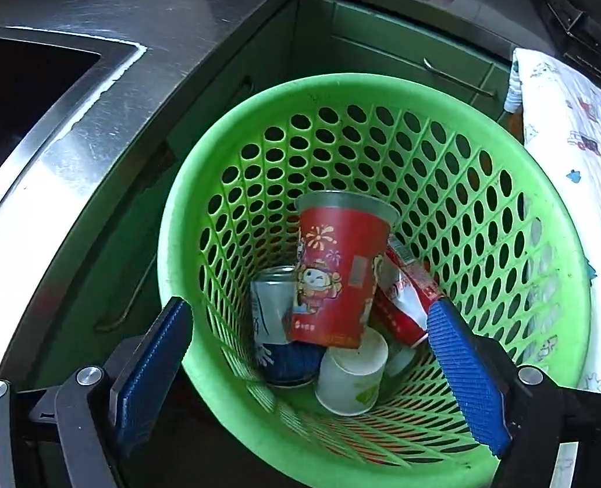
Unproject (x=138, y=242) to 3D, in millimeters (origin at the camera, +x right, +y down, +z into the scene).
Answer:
(-139, 1, 287)

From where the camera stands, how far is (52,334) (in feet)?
0.643

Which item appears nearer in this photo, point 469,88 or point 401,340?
point 401,340

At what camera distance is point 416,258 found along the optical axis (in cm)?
33.3

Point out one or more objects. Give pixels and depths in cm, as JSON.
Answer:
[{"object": "red printed cup", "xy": [341, 268], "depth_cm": 26.5}, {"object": "green perforated basket", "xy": [564, 250], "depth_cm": 20.3}, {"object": "white paper cup", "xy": [354, 378], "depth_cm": 29.6}]

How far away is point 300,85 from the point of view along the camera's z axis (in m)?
0.224

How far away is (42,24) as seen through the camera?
0.279m

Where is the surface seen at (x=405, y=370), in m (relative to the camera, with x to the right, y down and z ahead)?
(0.109, 0.136, 0.354)

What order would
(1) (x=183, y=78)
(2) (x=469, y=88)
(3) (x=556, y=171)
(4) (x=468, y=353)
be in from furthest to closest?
1. (2) (x=469, y=88)
2. (3) (x=556, y=171)
3. (1) (x=183, y=78)
4. (4) (x=468, y=353)

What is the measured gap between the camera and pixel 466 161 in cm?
26.6

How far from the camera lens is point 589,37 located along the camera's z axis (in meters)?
0.471

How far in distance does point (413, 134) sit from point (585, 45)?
0.616 metres

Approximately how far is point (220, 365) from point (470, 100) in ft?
1.815

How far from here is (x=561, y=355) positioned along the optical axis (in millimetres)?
170

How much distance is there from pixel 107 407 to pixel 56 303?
163 mm

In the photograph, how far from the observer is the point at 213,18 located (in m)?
0.304

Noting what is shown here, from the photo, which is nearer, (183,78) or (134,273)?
(183,78)

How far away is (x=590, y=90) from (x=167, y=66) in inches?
20.93
